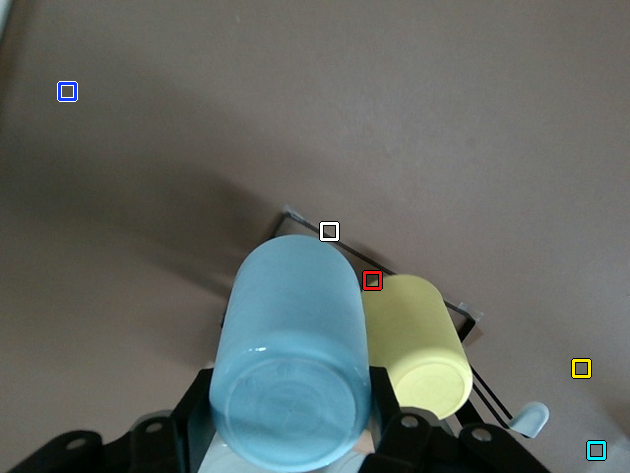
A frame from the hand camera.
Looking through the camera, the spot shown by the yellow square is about 17.5 inches away.
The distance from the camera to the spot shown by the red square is 15.1 inches.
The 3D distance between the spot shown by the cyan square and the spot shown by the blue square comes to 27.8 inches.
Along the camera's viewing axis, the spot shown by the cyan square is 19.2 inches out.
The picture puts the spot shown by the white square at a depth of 14.3 inches.
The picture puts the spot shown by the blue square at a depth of 12.0 inches.
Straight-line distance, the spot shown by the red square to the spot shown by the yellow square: 11.2 inches.
